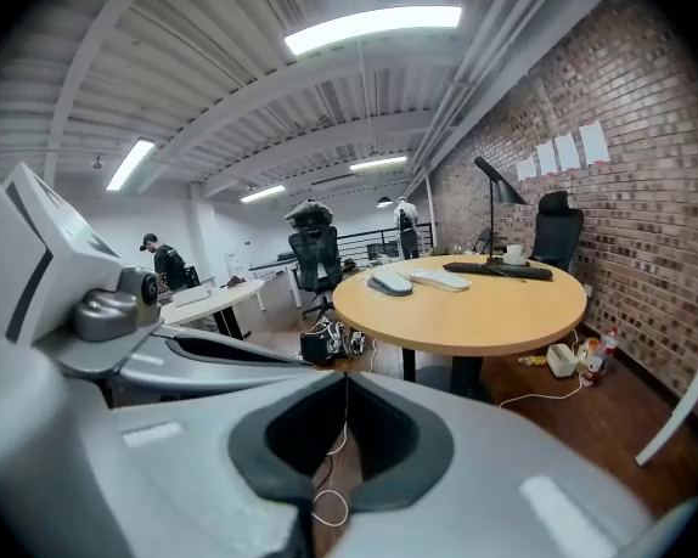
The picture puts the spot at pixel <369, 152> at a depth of 4.1 m.
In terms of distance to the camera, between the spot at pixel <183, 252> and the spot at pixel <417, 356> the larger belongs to the spot at pixel <183, 252>.
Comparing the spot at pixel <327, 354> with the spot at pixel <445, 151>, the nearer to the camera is the spot at pixel <327, 354>.
